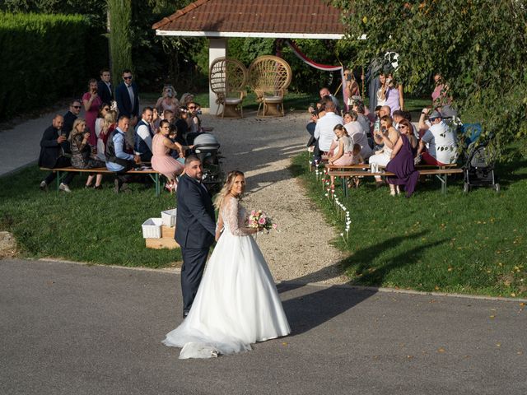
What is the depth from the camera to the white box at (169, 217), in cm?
1288.3
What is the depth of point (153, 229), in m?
12.828
